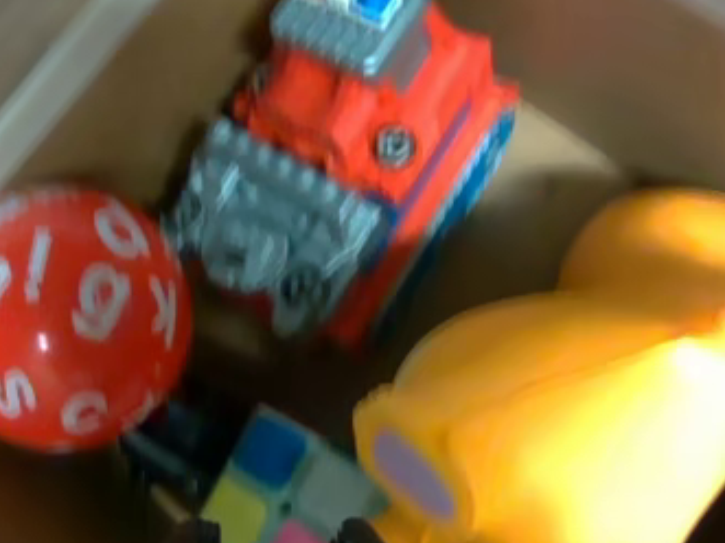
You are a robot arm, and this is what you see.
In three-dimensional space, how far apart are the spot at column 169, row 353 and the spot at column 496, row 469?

~8.3 centimetres

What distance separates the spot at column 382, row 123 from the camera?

~18.2 centimetres

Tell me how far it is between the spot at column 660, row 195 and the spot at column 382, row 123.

~6.8 centimetres

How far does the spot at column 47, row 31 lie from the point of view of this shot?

~28.3 centimetres

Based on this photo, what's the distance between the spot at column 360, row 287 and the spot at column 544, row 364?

~7.4 centimetres

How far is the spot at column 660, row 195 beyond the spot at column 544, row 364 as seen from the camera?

~5.8 centimetres

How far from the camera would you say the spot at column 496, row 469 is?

~11.2 centimetres

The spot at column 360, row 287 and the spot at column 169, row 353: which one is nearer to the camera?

The spot at column 169, row 353

